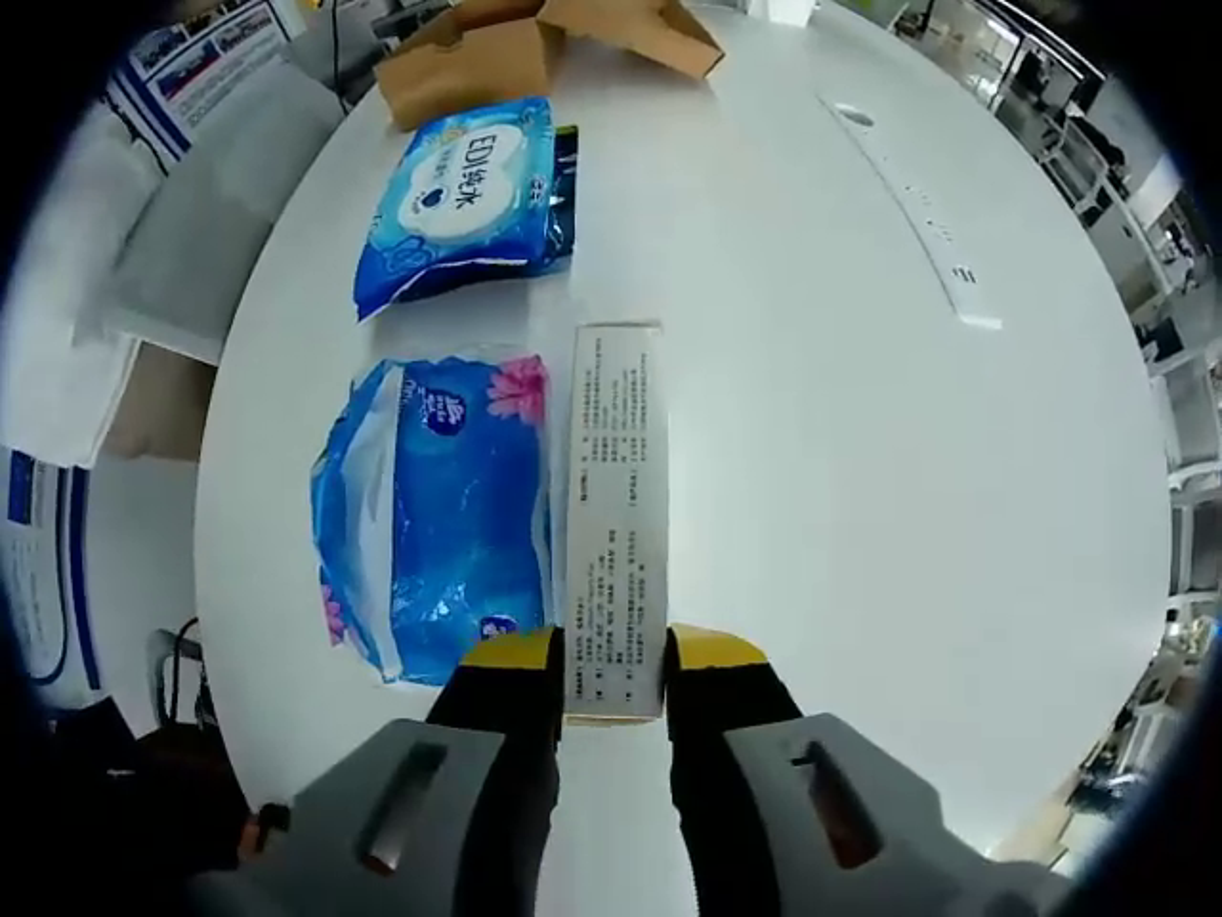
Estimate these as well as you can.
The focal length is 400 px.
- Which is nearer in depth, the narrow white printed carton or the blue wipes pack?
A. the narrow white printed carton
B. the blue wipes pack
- A
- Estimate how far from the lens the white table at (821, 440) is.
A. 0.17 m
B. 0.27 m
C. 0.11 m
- A
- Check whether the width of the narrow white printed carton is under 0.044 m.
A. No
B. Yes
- B
